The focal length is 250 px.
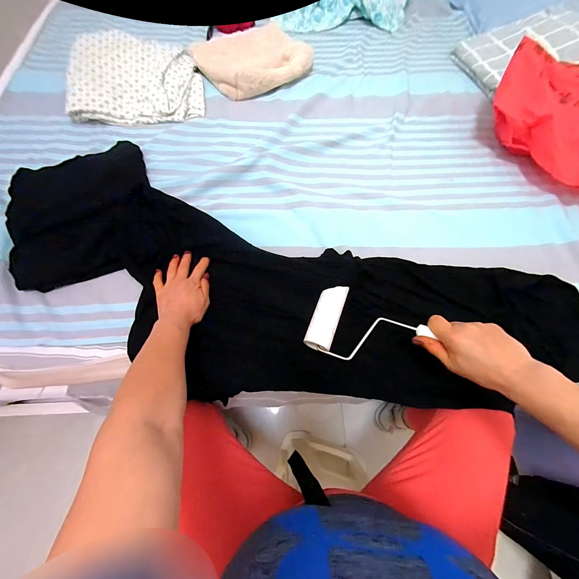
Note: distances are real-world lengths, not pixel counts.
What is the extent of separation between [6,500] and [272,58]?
179.0cm

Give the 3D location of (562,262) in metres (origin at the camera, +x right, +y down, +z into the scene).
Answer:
(0.551, -0.055, 0.505)

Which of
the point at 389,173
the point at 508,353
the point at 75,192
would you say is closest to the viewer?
the point at 508,353

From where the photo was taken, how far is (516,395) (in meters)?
0.288

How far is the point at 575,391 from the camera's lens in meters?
0.261

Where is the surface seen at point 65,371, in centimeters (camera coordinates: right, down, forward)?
(-37.2, 13.6, 41.6)

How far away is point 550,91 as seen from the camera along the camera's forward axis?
0.525 metres

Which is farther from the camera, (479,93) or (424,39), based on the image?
(424,39)

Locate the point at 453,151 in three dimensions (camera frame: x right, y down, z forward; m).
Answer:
(0.418, -0.353, 0.637)

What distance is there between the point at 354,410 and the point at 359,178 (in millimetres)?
718

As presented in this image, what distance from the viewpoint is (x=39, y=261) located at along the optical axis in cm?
46.9

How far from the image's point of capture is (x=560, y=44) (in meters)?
0.679

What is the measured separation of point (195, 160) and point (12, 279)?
43.8 cm

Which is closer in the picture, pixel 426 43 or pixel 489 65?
pixel 489 65

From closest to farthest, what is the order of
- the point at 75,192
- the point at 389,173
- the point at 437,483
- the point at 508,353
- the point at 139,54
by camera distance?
the point at 508,353 < the point at 437,483 < the point at 75,192 < the point at 389,173 < the point at 139,54

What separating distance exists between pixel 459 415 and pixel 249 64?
94.6 cm

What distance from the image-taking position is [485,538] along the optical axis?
37.1cm

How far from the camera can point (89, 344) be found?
45.8cm

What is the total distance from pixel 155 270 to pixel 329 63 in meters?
0.810

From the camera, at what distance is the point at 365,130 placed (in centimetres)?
64.5

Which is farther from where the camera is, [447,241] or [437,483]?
[447,241]

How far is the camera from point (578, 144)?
51.3cm

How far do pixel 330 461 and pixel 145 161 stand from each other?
2.923 feet
